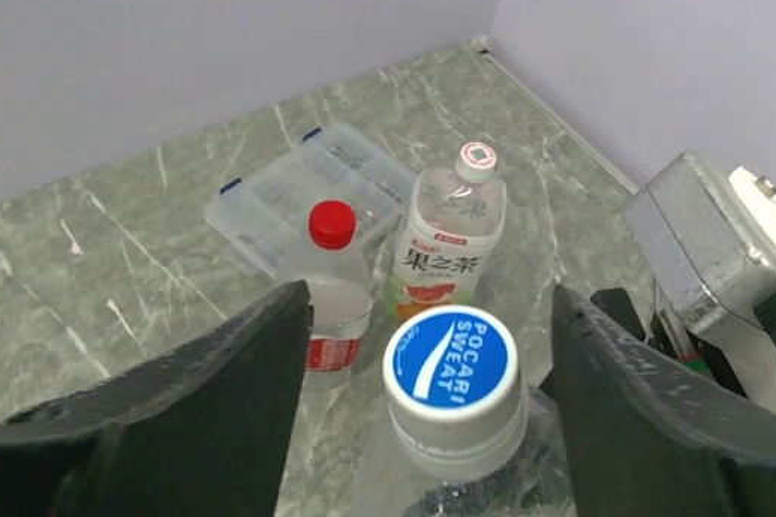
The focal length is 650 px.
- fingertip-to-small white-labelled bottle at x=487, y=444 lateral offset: Right by 0.013 metres.
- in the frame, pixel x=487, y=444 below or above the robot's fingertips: Below.
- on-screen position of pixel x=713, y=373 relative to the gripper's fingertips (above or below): Below.
